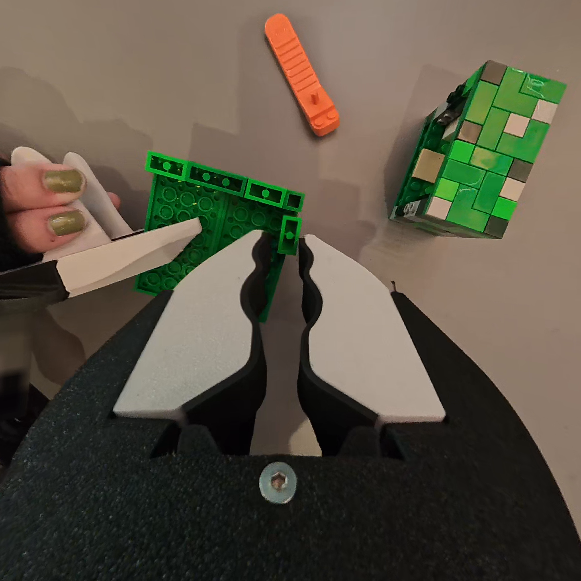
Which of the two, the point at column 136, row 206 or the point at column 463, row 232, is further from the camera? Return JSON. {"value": "point at column 136, row 206"}
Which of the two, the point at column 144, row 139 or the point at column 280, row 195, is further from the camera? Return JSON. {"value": "point at column 144, row 139"}
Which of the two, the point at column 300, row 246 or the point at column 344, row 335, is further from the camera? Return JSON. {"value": "point at column 300, row 246"}
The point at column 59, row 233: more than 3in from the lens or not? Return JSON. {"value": true}
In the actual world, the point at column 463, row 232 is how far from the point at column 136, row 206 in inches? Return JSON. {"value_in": 7.5}
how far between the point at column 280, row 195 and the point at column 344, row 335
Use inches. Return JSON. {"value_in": 2.9}
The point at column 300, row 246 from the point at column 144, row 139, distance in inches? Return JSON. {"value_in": 5.7}
